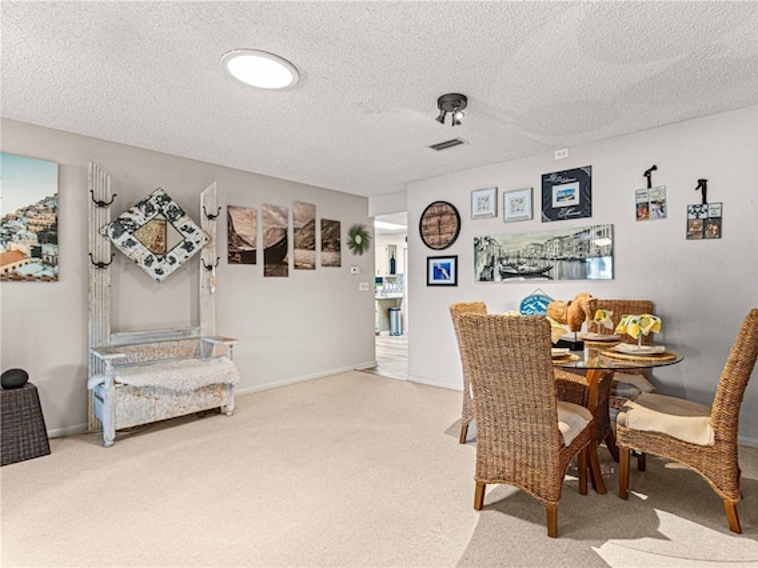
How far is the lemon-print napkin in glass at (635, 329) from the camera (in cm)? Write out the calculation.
Edges: (615, 327), (661, 327)
True span ≈ 26.3 cm
Apparent span = 661 - 615 = 46 px
Focal length ≈ 420 px
Depth = focal length · true span / apparent span = 420 · 26.3 / 46 = 240.1 cm
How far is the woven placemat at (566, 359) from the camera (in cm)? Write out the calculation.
Edges: (552, 360), (580, 358)
True span ≈ 15.3 cm
Apparent span = √((580 - 552)² + (360 - 358)²) = 28 px
Depth = focal length · true span / apparent span = 420 · 15.3 / 28 = 229.5 cm
